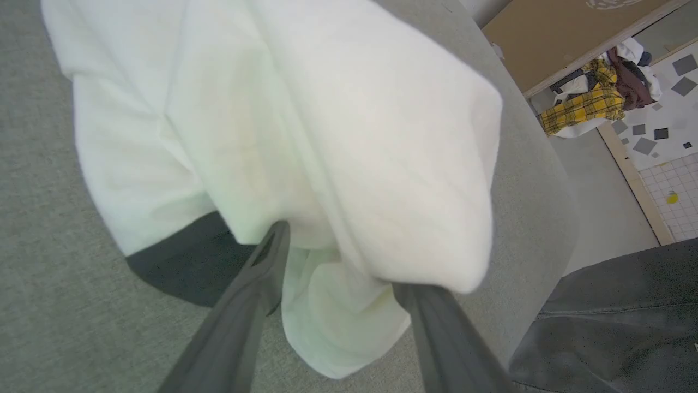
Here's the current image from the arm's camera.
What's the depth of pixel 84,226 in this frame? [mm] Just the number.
110
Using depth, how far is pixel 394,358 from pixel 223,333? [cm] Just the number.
14.1
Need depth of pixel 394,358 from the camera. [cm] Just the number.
16.7
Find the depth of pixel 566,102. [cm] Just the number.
116.5
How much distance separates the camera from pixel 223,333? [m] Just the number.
0.060
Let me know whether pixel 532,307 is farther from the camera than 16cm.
yes
